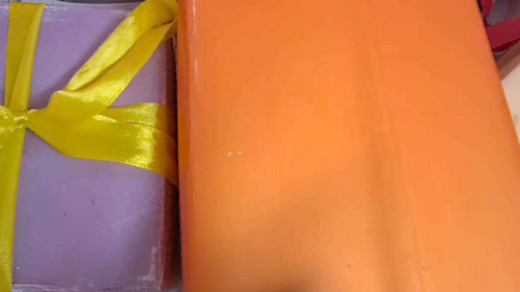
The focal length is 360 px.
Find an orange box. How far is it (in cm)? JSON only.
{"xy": [363, 225], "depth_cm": 13.0}
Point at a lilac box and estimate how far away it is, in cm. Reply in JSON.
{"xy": [97, 212], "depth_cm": 15.2}
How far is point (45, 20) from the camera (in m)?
0.173
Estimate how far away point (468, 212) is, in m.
0.137
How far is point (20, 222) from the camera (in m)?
0.147
